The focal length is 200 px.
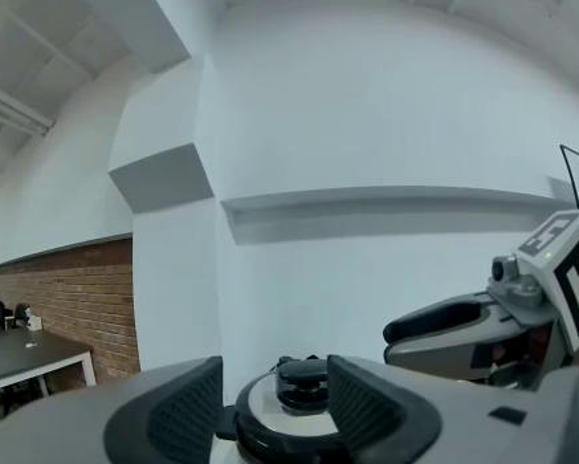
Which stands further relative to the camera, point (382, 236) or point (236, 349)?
point (382, 236)

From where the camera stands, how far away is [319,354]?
0.714m

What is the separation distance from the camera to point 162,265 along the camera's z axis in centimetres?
65.7

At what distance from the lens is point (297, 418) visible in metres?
0.206

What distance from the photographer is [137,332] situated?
0.617 meters

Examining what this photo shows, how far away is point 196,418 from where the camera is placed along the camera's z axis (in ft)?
0.187

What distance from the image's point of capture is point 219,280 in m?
0.636

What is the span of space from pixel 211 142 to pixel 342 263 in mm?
674

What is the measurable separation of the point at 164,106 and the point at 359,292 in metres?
1.031

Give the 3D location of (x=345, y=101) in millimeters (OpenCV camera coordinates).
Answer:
(225, -529, 743)

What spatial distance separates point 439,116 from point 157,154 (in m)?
1.098

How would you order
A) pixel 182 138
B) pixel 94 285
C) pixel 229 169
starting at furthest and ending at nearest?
1. pixel 94 285
2. pixel 229 169
3. pixel 182 138

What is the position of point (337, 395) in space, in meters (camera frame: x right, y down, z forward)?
(0.024, 0.078, 0.076)

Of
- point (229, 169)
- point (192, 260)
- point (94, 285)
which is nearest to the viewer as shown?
point (192, 260)

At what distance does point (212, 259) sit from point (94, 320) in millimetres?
1066

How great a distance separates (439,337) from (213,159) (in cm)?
77.3

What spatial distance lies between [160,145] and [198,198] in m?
0.223

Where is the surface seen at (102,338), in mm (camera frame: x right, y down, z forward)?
(-1146, 618, 822)

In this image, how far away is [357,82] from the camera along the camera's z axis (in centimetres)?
75.9

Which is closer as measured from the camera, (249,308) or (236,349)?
(236,349)

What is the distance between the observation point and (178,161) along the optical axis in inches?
23.55

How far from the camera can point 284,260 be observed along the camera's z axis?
803 mm

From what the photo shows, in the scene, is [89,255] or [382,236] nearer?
[382,236]
